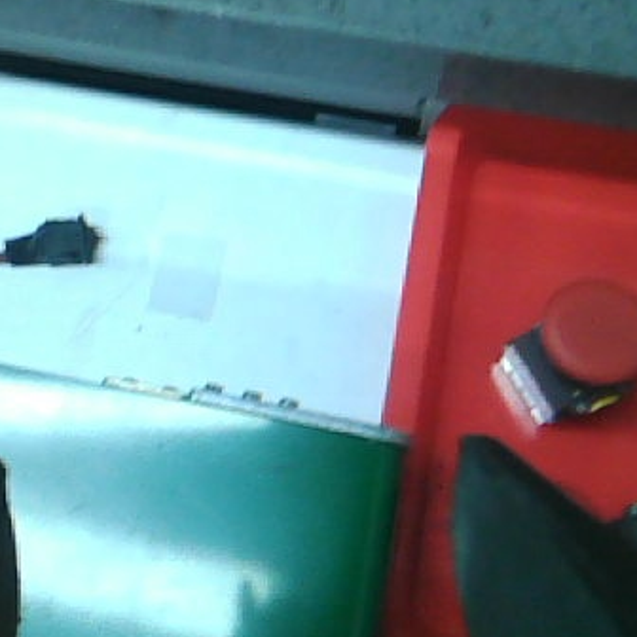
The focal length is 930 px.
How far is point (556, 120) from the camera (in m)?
0.390
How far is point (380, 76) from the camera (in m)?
0.379
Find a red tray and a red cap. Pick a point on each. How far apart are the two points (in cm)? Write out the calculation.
Red tray: at (537, 205), depth ≈ 42.3 cm
Red cap: at (596, 328), depth ≈ 32.2 cm
Gap across the image ≈ 5.1 cm
Depth gap = 42.3 − 32.2 = 10.1 cm
Distance = √(gap across the image² + depth gap²) = √(5.1² + 10.1²) = 11.3 cm
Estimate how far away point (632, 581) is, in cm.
8.0
